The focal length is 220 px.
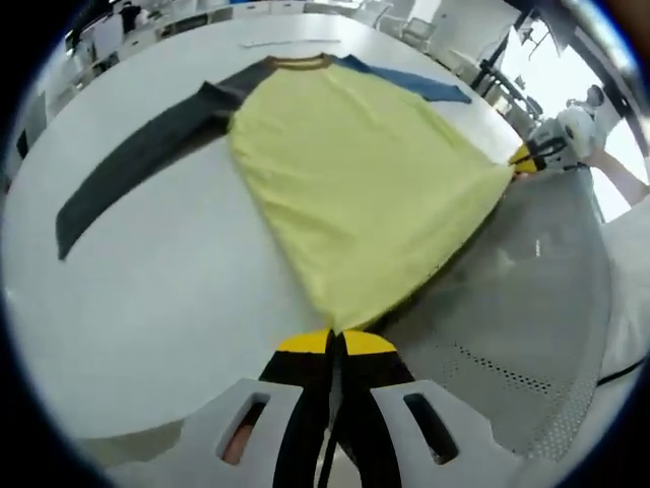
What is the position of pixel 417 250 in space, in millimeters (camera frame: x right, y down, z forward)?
(71, 11, 173)

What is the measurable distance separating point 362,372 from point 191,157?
0.788 ft

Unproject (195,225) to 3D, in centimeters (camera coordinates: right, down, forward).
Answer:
(-11.8, -1.1, 15.7)

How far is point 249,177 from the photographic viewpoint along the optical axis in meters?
0.19

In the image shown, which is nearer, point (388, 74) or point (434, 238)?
point (434, 238)

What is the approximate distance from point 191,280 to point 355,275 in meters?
0.13

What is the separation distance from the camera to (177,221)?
0.15 metres

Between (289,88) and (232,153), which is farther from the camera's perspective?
(289,88)

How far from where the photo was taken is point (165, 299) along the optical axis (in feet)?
0.42

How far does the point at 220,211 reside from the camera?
168 millimetres

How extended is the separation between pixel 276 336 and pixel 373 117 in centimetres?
28.5

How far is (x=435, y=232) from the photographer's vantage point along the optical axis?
187 millimetres

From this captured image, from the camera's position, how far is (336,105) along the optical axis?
26.0cm

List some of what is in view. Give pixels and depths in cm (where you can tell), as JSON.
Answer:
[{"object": "round white table", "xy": [152, 295], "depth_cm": 12.5}, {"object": "long-sleeved shirt", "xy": [355, 183], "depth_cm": 20.8}, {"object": "brown collar band", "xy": [300, 63]}]

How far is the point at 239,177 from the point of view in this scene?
0.18 metres

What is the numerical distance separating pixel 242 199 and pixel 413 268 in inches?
6.15

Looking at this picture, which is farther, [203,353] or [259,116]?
[259,116]

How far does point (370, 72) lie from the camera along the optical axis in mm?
337
